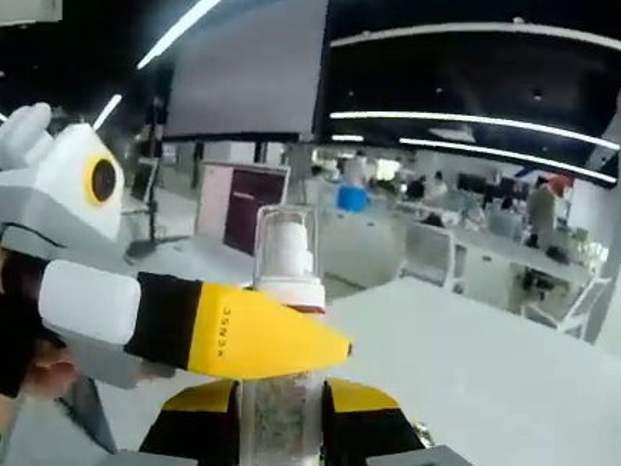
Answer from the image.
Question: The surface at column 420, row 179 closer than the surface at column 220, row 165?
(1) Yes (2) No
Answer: 2

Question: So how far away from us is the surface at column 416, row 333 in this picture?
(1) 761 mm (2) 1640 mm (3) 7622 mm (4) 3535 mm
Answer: 1

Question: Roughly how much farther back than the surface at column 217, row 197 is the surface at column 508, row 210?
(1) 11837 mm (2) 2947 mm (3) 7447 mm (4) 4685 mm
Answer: 2

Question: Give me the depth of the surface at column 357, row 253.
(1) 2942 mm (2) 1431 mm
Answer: 1

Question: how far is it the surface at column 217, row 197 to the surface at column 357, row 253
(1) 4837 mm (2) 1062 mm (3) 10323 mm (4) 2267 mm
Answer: 4

